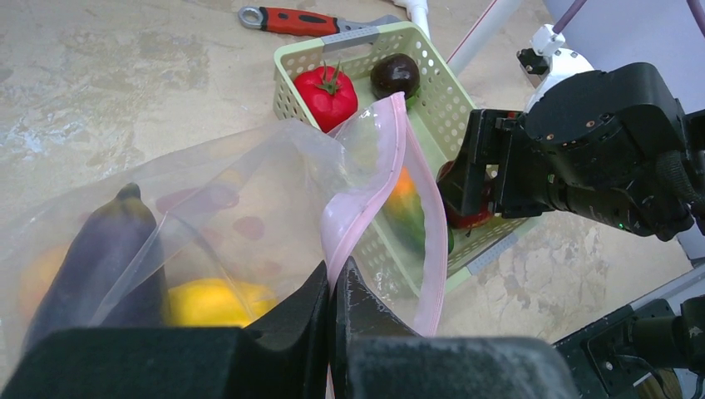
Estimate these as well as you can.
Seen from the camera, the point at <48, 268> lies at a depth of 29.4 cm.
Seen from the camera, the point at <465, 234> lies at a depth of 42.5 cm.
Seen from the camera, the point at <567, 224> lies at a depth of 54.1 cm.
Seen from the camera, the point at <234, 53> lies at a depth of 44.1 cm.
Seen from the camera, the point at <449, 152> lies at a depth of 49.2 cm.
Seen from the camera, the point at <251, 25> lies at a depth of 45.7 cm.
